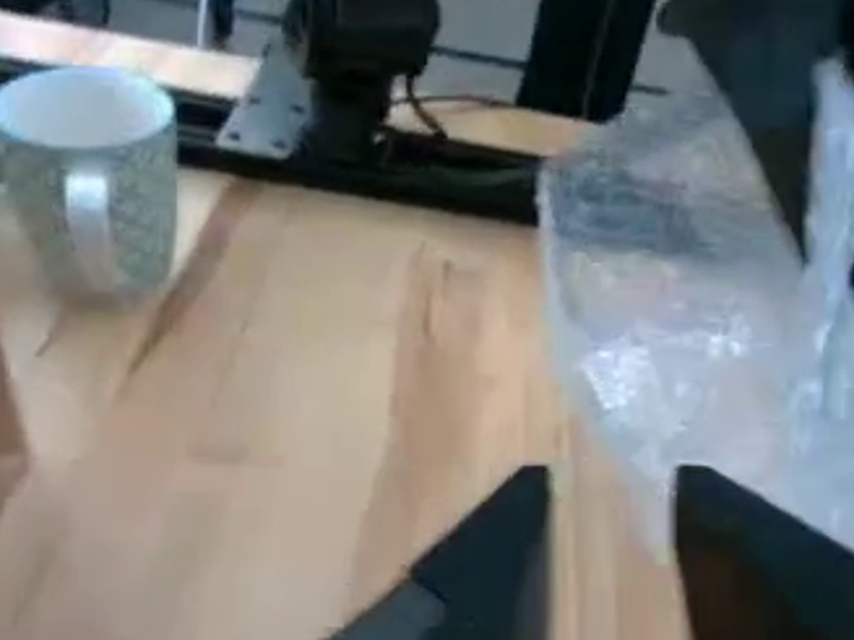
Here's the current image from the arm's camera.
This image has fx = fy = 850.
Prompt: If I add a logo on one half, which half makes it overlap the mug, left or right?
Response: left

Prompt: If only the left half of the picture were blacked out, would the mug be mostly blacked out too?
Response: yes

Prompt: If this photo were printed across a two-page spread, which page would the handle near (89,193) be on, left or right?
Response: left

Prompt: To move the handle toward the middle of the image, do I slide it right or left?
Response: right

